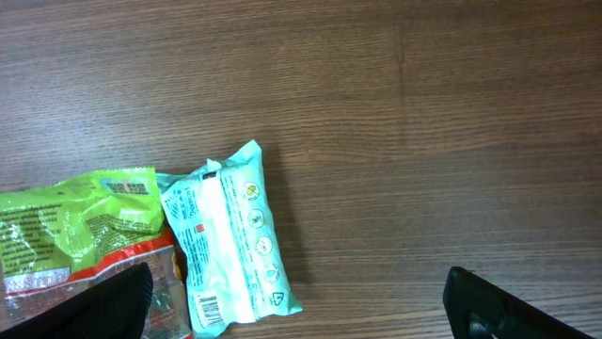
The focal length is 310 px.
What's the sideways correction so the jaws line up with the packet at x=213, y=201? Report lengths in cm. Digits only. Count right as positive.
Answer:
-5.8
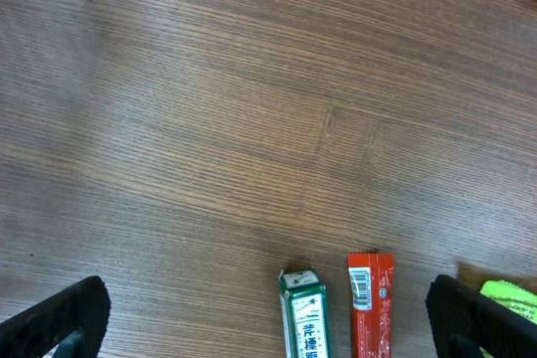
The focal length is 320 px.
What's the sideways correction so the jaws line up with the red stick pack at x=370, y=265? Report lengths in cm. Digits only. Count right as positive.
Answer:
7.7
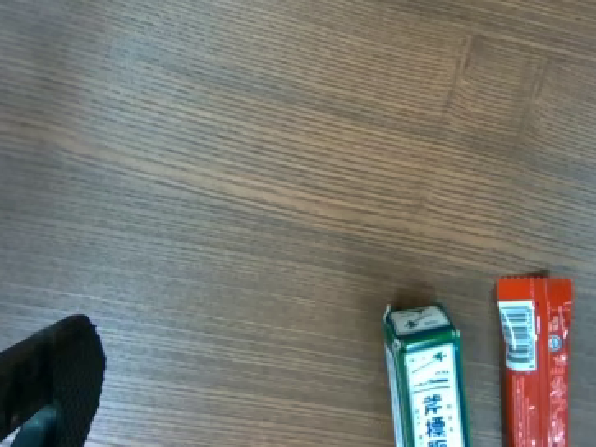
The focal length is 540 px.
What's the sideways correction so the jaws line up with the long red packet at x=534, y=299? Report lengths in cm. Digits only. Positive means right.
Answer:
7.7
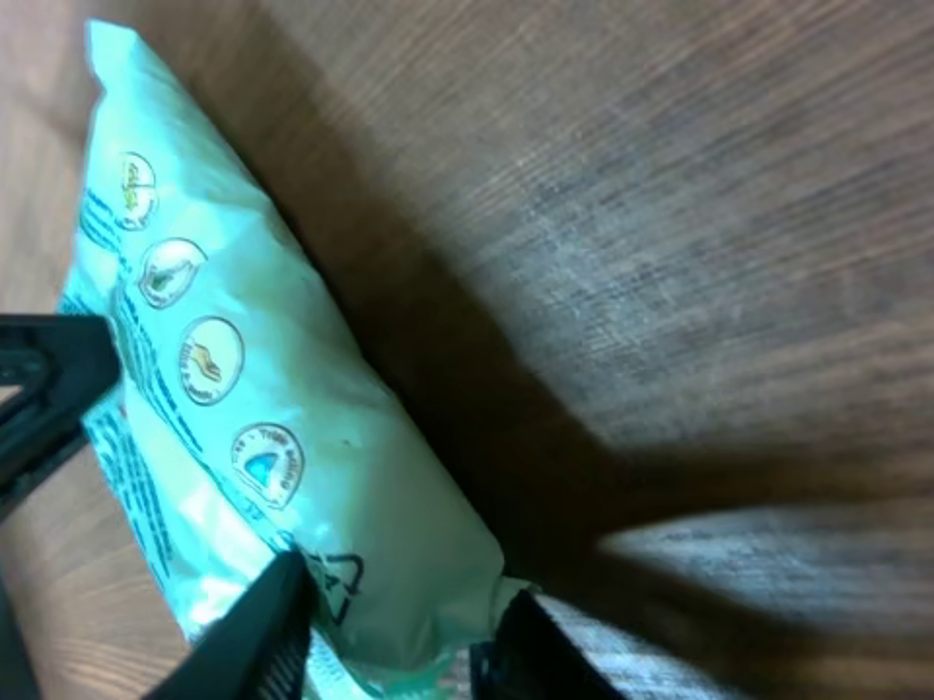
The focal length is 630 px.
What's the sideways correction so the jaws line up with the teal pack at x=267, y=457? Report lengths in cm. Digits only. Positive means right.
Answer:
-1.7
